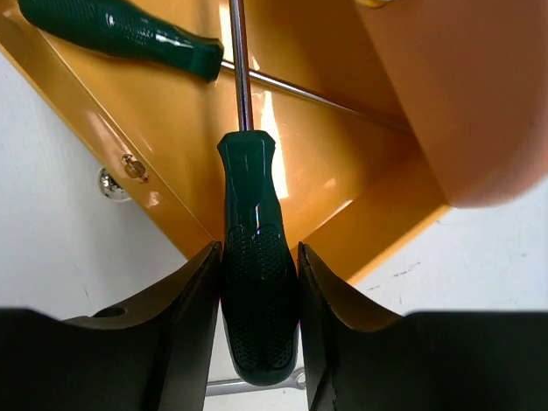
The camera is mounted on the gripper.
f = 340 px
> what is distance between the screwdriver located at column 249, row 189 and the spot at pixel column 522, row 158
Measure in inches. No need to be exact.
4 inches
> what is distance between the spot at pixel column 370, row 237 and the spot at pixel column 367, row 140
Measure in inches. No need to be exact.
3 inches
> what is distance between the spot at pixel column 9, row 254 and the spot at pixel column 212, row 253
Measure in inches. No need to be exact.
11 inches
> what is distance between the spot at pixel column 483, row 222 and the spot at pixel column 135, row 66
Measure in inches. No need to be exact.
15 inches
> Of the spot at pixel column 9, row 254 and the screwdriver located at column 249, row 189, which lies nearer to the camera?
the screwdriver located at column 249, row 189
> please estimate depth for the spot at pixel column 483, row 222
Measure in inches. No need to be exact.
15 inches
